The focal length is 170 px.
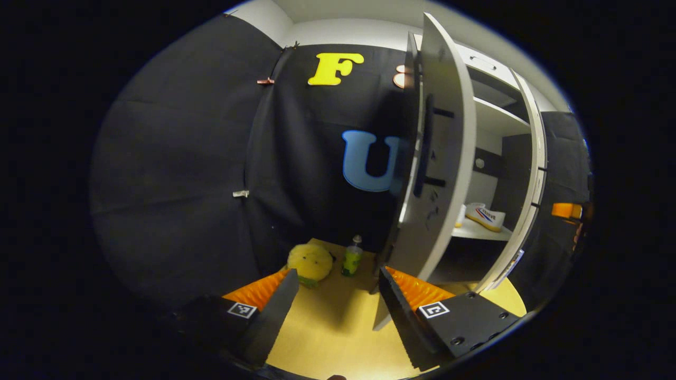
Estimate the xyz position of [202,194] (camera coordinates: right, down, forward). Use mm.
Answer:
(-568, 18, 537)

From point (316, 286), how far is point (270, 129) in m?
0.823

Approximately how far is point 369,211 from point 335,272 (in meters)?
0.364

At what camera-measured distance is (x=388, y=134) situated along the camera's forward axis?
27.47 inches

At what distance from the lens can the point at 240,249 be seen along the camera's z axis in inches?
29.91

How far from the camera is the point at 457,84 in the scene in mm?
128

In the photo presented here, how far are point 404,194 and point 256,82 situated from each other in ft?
2.954

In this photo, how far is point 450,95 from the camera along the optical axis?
156 millimetres

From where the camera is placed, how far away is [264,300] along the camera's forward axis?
8.3 cm

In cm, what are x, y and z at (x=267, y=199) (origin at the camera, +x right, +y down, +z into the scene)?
(-36.4, 5.1, 82.1)

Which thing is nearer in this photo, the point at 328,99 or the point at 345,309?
the point at 345,309

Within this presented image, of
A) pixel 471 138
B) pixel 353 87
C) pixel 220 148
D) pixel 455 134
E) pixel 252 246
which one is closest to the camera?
pixel 471 138

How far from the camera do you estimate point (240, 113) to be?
0.615 meters

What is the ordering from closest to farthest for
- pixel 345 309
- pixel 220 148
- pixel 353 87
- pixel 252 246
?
pixel 345 309 → pixel 220 148 → pixel 353 87 → pixel 252 246

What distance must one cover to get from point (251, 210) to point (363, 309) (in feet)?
2.435

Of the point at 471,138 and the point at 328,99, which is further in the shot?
the point at 328,99

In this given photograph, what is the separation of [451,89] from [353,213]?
0.729 metres

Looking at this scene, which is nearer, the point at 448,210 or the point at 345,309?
the point at 448,210

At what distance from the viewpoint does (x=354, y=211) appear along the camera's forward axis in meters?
0.813

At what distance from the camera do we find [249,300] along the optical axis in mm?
79

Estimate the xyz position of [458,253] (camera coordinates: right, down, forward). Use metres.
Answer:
(0.506, 0.299, 0.524)

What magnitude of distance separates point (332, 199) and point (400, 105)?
62.0cm

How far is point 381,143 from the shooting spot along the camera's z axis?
0.714 metres
